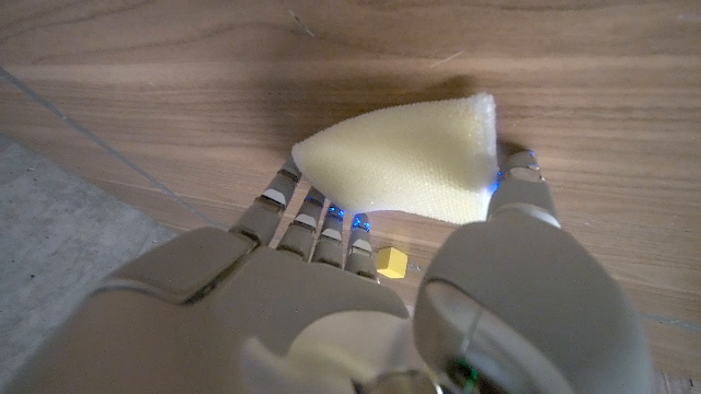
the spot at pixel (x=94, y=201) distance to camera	440 mm.
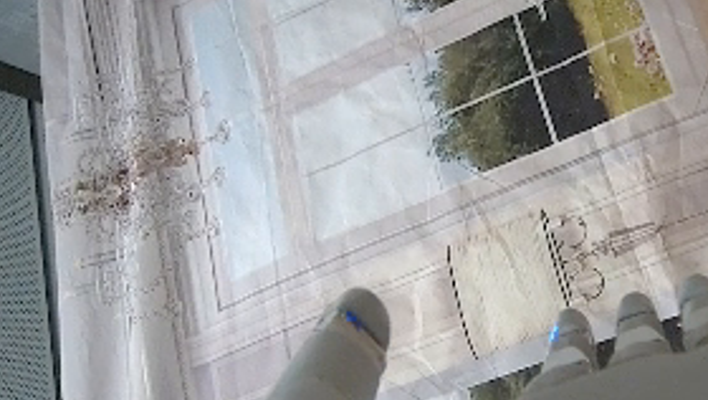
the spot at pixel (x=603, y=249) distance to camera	512 mm.
